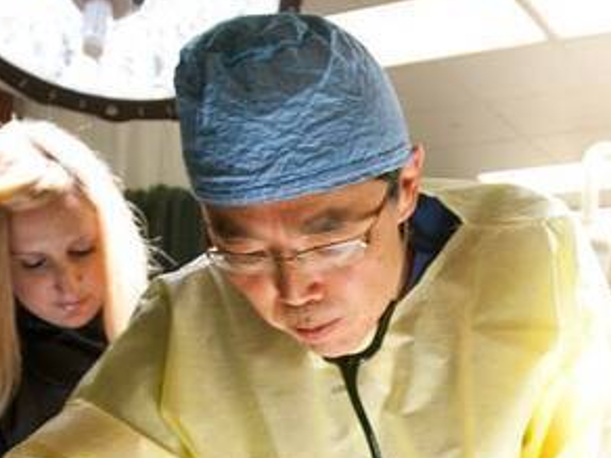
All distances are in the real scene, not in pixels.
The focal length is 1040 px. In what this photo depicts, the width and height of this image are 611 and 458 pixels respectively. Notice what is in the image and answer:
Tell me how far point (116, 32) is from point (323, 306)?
1.13 ft

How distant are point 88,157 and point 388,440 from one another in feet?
2.45

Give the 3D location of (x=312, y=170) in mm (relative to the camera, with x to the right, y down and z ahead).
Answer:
(5, -45, 813)

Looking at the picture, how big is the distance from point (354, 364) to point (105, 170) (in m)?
0.71

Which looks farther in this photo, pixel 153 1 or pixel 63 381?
pixel 63 381

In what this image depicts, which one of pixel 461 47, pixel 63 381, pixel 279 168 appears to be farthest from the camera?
pixel 461 47

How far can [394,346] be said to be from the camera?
901 millimetres

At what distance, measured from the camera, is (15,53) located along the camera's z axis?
3.00 feet

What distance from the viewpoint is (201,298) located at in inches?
37.4

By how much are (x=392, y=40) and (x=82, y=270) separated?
9.35ft

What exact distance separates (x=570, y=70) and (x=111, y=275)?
3.40 m

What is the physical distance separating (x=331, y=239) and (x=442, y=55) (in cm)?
354

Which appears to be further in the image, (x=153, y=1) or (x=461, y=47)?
(x=461, y=47)

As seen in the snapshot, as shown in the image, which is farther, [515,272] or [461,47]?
[461,47]

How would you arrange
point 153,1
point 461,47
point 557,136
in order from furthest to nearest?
1. point 557,136
2. point 461,47
3. point 153,1

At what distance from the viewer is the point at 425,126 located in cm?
513

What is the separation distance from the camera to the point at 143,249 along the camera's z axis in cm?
152

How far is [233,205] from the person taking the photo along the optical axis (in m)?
0.83

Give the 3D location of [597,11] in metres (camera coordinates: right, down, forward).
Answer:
(1.02, -0.76, 3.86)

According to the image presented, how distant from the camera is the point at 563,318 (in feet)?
2.87

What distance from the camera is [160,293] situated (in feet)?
3.19

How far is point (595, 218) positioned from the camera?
2374 mm

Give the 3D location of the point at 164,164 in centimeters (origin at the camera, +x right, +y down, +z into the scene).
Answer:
(-52, -24, 380)
